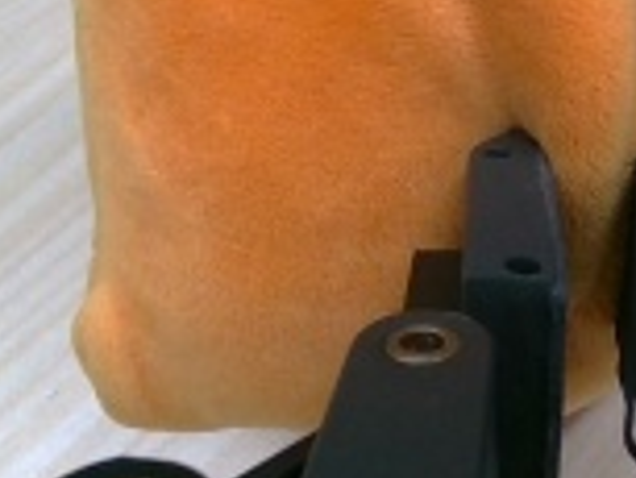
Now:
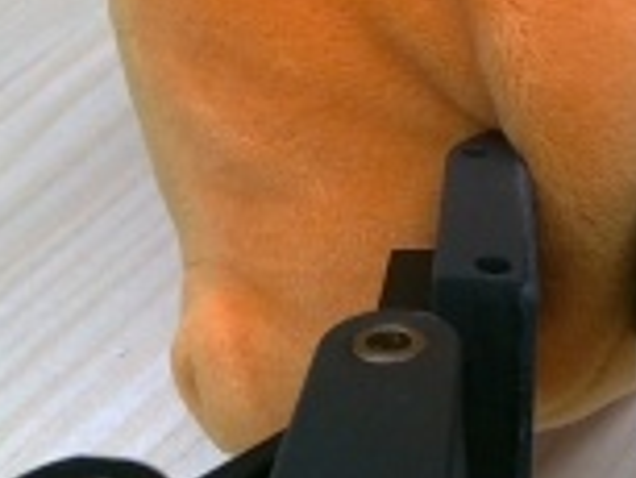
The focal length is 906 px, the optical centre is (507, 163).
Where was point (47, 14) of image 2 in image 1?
out of view
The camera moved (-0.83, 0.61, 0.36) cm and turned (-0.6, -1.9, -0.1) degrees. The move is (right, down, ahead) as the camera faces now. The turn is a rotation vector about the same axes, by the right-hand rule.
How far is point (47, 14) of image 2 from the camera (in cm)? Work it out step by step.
Same point in image 1: out of view, so can't triangulate
Depth by eye ~ 23.3 cm
